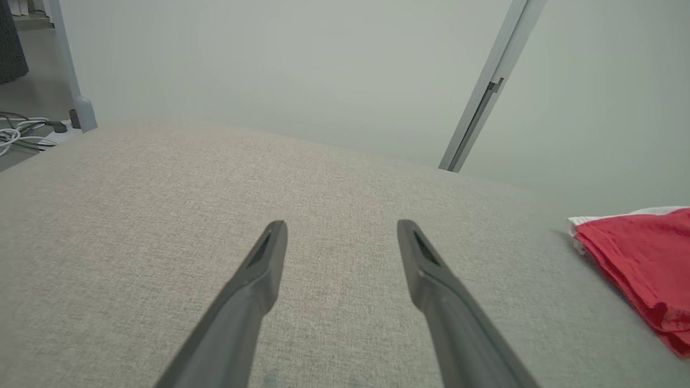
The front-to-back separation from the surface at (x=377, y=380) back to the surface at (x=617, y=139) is 528 millimeters.
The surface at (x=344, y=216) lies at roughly 280 millimeters from the camera.
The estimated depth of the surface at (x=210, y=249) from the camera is 215 millimeters.
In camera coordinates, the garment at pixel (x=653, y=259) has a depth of 258 millimeters.
